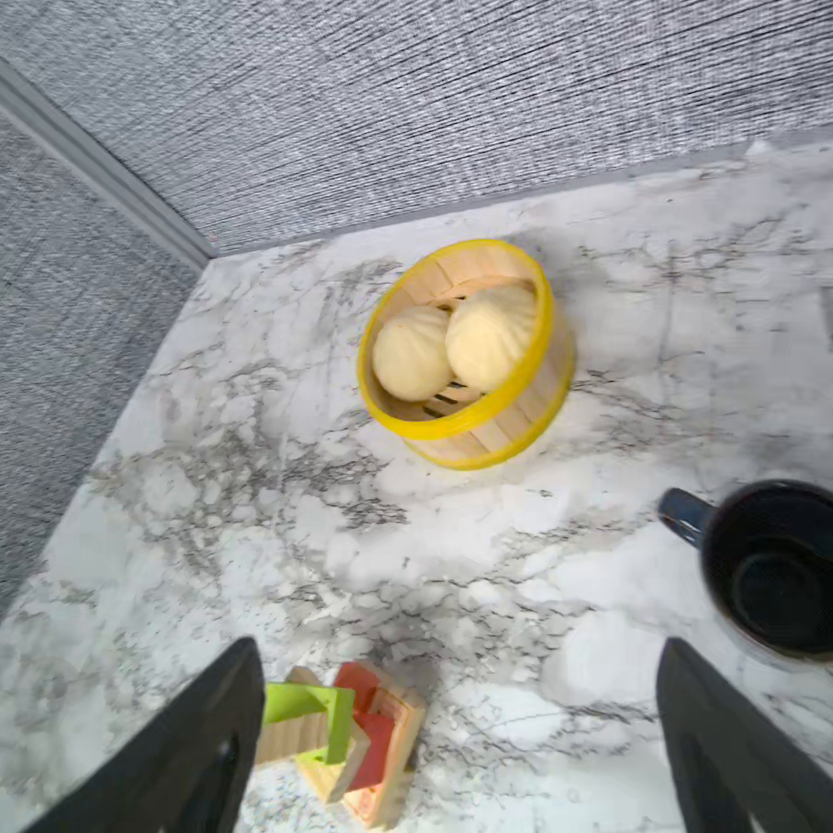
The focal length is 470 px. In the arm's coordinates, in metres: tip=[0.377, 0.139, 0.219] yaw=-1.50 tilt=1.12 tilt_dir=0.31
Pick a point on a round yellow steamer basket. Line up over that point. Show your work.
Round yellow steamer basket: pixel (468, 429)
Going straight down, the gripper lands at: (628, 708)
Error right in the picture ≈ -0.064 m
Error up in the picture ≈ 0.148 m
Picture right, in the arm's axes = (cos(yaw), sin(yaw)) = (cos(-1.50), sin(-1.50)) = (0.071, -0.997)
Picture up, in the arm's axes = (-sin(yaw), cos(yaw)) = (0.997, 0.071)
Move = error right × picture right + error up × picture up = -0.064 × (0.071, -0.997) + 0.148 × (0.997, 0.071) = (0.143, 0.074) m
New position = tip + move = (0.377, 0.139) + (0.143, 0.074) = (0.520, 0.213) m
Length of the move = √(0.143² + 0.074²) = 0.161 m
Lined up before the move (within 0.02 m)? 0.161 ≥ 0.02, so no
